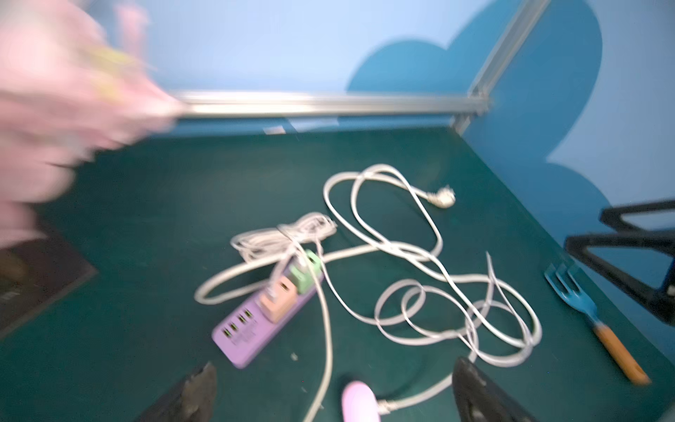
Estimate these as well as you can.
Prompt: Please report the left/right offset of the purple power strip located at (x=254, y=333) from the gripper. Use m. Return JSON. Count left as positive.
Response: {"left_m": 0.095}

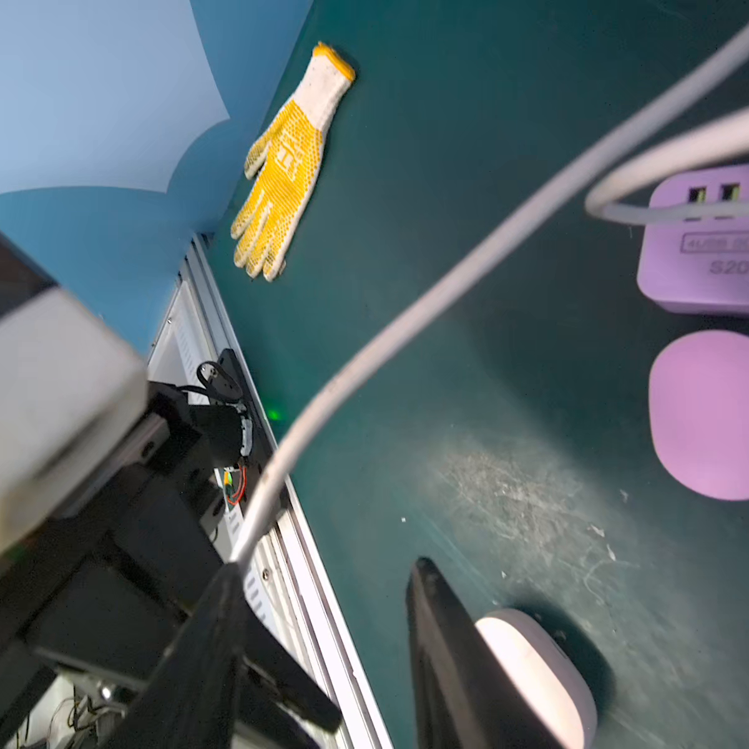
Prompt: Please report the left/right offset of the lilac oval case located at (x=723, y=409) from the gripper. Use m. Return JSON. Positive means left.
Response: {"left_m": -0.151}

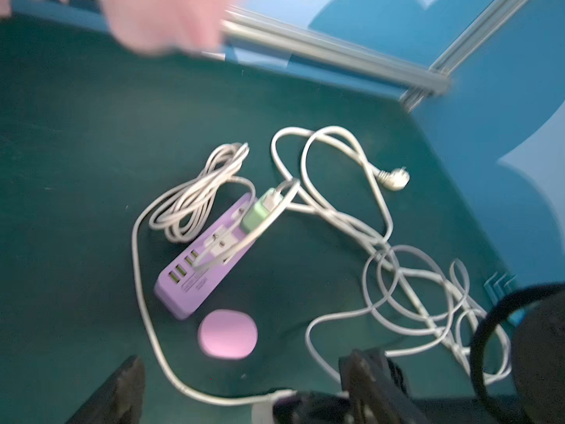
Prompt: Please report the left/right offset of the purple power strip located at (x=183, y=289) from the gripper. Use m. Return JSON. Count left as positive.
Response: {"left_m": 0.059}

